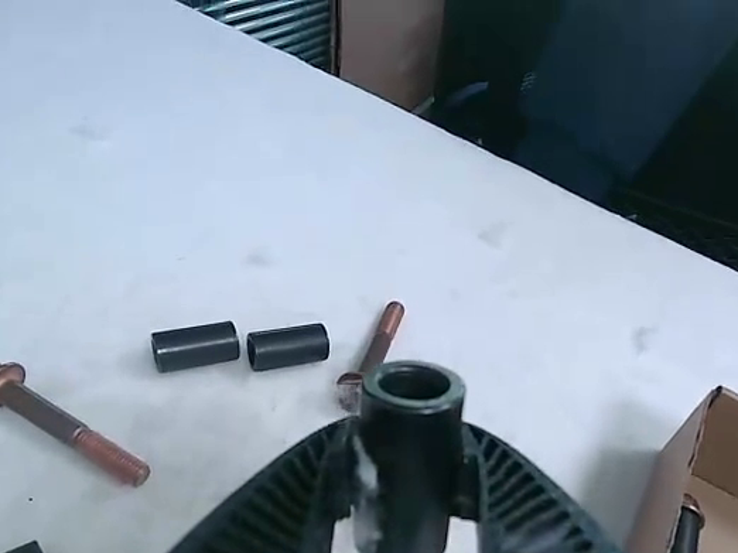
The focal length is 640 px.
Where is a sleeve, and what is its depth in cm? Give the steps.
Location: (407, 477)
Edge pixels: (356, 464), (462, 467)
Size in the image = √((462 - 356)² + (467 - 464)²) = 106 px
True size ≈ 2.0 cm
Distance = focal length × true size / size in the image = 640 × 2.0 / 106 = 12.1 cm
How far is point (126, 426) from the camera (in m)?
0.248
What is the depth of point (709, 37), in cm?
41.0
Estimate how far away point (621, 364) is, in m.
0.339
